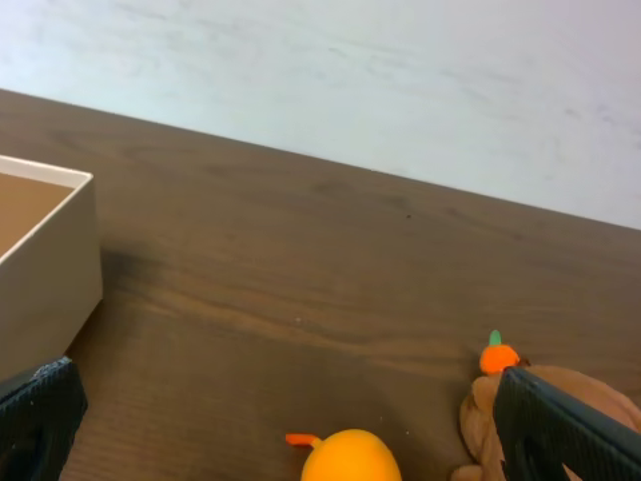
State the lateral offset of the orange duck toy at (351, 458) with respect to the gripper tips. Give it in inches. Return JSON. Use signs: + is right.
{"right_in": 1.3}

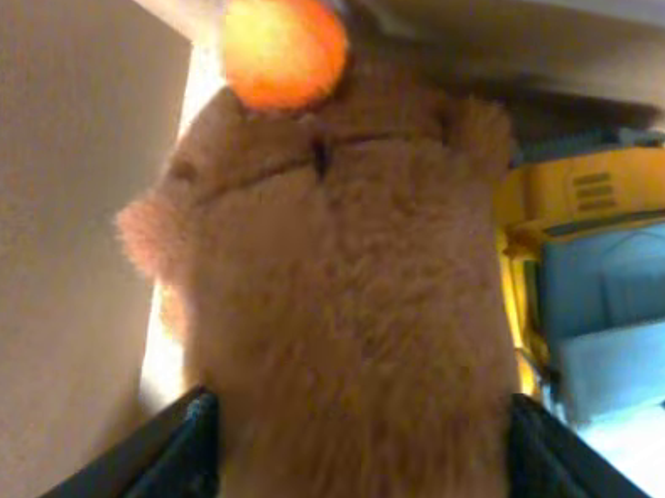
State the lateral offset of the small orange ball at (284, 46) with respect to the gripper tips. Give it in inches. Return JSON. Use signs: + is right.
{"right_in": -0.4}

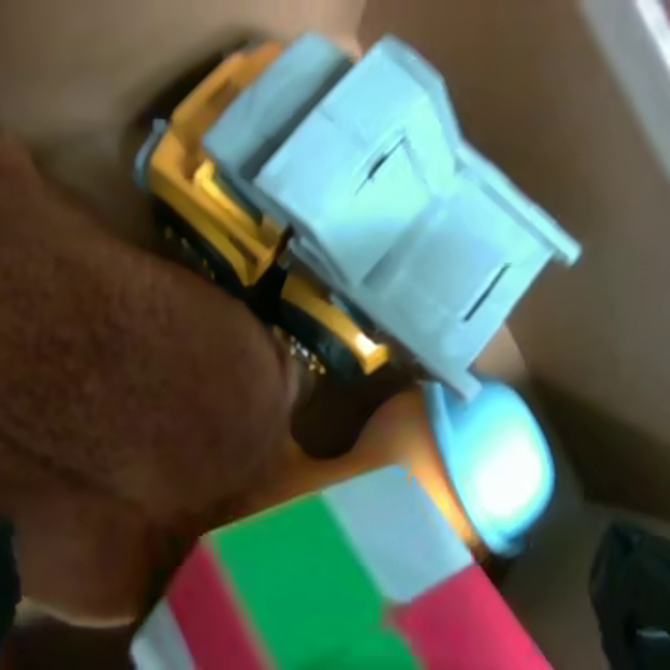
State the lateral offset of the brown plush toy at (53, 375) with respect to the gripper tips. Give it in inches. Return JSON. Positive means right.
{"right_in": -1.7}

